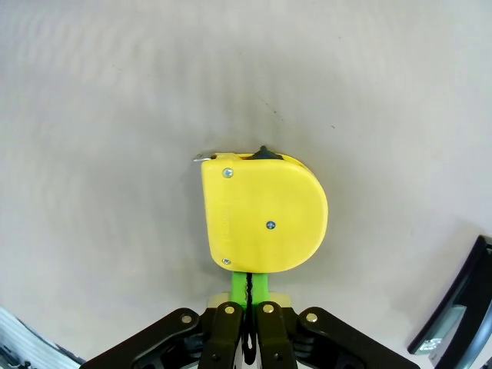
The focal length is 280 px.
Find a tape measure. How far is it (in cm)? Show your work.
Pixel: (265, 211)
Edges: (205, 213), (327, 213)
Size in pixels = 327 − 205 = 122 px
Real size ≈ 5.1 cm
Depth = focal length × real size ÷ size in pixels = 280 × 5.1 ÷ 122 = 11.7 cm
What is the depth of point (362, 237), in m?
0.150
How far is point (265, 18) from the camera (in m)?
0.113
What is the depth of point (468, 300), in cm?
14.6
